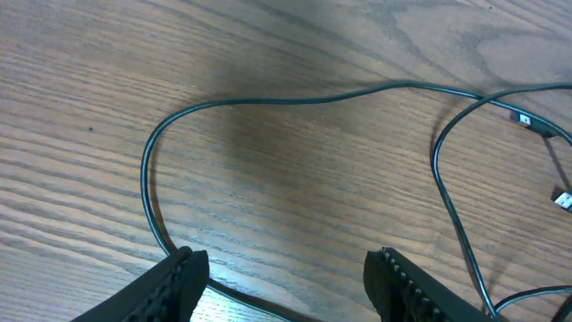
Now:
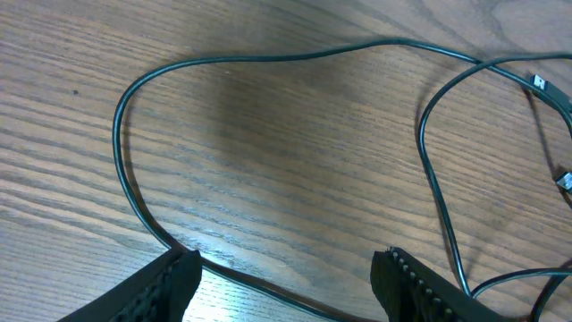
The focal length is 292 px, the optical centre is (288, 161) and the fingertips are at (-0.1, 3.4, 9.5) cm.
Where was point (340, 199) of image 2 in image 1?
[337, 226]
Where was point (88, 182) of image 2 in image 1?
[99, 213]
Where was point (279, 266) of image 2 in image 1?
[280, 291]
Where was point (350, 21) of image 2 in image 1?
[345, 59]
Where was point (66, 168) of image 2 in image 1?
[80, 200]
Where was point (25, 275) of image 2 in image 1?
[37, 303]
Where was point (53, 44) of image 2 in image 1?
[72, 86]
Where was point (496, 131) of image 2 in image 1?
[485, 159]
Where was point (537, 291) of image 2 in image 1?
[554, 309]
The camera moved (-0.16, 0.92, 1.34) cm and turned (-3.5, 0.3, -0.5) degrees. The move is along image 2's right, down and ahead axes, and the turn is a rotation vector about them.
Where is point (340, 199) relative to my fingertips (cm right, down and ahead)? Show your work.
Match in image 1: (337, 226)
Lens distortion: small
Without the rotation = (337, 226) rotated by (3.5, -0.3, 0.5) degrees = (334, 208)
Shift in y = 208 - 199 = 9 px, too small to triangulate
Estimated depth ~ 22.0 cm
Right of the camera = (x - centre x) * depth / focal length = (340 - 288) * 22.0 / 292 = 3.9 cm
Down from the camera = (y - centre y) * depth / focal length = (199 - 161) * 22.0 / 292 = 2.9 cm
Offset = (right, down, depth) - fingertips = (3.9, 2.9, 22.0) - (-0.1, 3.4, 9.5) = (4.0, -0.5, 12.5) cm
Would the fingertips close on that exact spot? no
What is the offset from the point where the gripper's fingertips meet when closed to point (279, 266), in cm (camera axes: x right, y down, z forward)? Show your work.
Match in image 1: (280, 291)
Lens distortion: small
Without the rotation = (280, 291) rotated by (3.5, -0.3, 0.5) degrees = (278, 270)
Shift in y = 270 - 266 = 4 px, too small to triangulate
Estimated depth ~ 21.2 cm
Right of the camera = (x - centre x) * depth / focal length = (279 - 288) * 21.2 / 292 = -0.7 cm
Down from the camera = (y - centre y) * depth / focal length = (266 - 161) * 21.2 / 292 = 7.6 cm
Offset = (right, down, depth) - fingertips = (-0.7, 7.6, 21.2) - (-0.1, 3.4, 9.5) = (-0.6, 4.2, 11.7) cm
Would the fingertips close on that exact spot? no
